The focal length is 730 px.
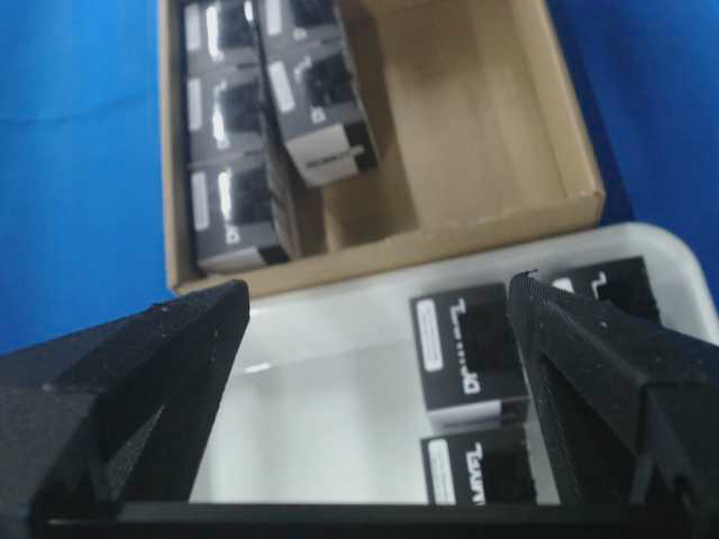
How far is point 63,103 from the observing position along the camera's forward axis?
50.3cm

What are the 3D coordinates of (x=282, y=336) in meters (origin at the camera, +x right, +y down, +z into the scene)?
(-0.045, 0.031, 0.398)

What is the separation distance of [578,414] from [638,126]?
13.14 inches

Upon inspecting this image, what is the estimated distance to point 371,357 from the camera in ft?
1.323

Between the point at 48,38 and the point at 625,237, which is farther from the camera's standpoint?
the point at 48,38

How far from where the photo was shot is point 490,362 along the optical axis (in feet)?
1.113

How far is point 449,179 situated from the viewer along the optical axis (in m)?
0.436

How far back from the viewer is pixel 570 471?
124mm

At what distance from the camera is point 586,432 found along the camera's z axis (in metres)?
0.124

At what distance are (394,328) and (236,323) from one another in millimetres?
249

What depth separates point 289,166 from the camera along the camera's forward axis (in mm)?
446

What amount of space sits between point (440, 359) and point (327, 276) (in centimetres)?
7.6

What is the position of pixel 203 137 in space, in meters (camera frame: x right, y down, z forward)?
(-0.092, -0.081, 0.415)

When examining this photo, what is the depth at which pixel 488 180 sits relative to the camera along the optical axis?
0.432 metres

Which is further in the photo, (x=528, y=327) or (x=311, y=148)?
(x=311, y=148)

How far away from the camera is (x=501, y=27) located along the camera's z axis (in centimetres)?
46.3

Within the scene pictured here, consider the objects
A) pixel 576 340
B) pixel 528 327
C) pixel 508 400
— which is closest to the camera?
pixel 576 340

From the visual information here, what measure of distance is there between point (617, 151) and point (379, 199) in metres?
0.139

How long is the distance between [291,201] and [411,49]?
0.426 ft

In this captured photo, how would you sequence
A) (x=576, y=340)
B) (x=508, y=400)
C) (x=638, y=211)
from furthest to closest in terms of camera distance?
1. (x=638, y=211)
2. (x=508, y=400)
3. (x=576, y=340)

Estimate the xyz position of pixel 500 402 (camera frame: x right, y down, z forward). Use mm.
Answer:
(62, 56, 333)

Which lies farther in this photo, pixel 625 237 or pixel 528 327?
pixel 625 237

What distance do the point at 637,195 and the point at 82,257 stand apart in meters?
0.335
